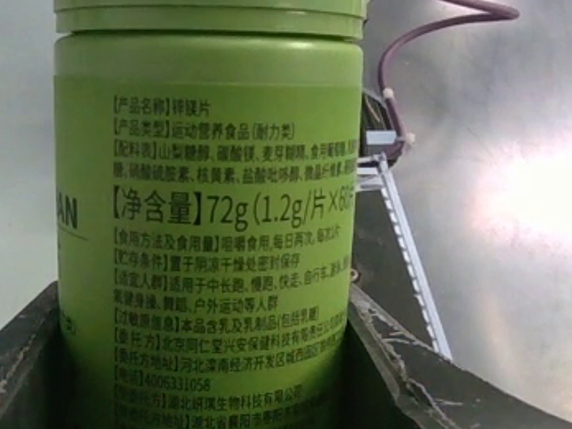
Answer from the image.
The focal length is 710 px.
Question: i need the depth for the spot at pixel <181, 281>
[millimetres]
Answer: 98 millimetres

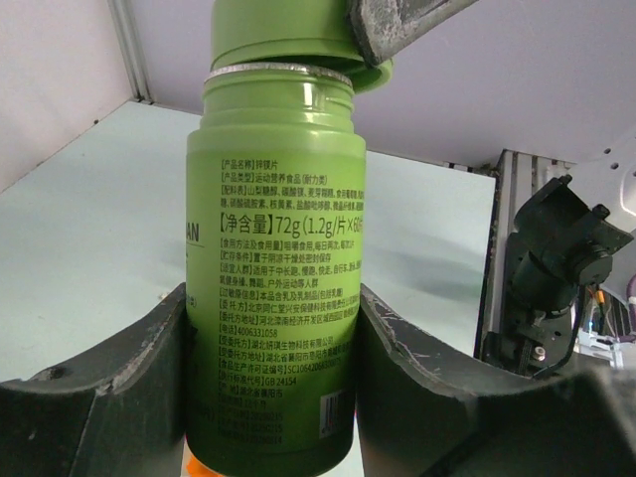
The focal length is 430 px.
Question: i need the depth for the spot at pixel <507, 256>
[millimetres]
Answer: 549 millimetres

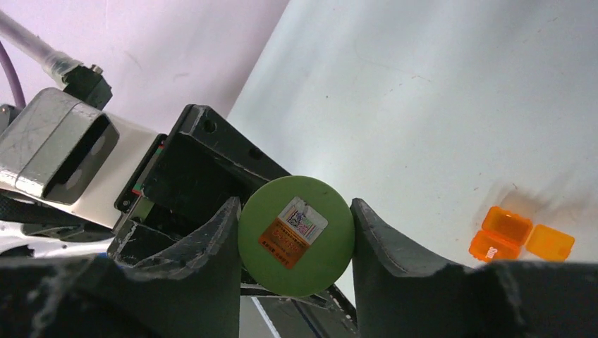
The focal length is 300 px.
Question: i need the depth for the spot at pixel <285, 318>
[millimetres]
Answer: 480 millimetres

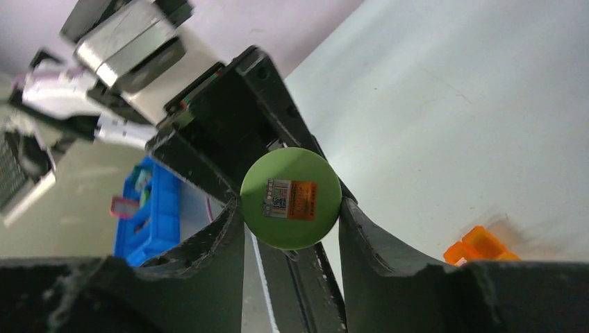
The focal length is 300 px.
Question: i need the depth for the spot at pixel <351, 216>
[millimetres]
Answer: 110 millimetres

